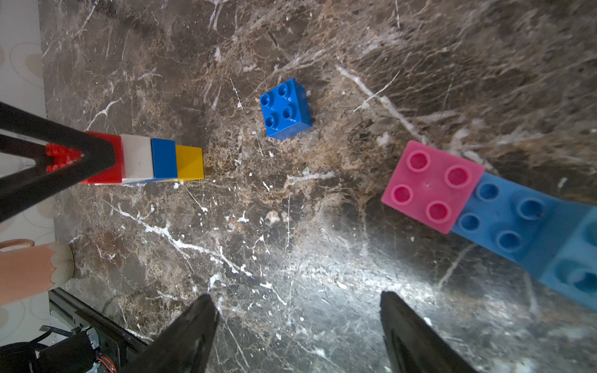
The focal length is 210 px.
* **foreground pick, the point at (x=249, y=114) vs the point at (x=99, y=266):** the point at (x=249, y=114)
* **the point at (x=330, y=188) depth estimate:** 16.2 centimetres
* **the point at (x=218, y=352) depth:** 23.2 centimetres
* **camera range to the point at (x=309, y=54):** 16.6 centimetres
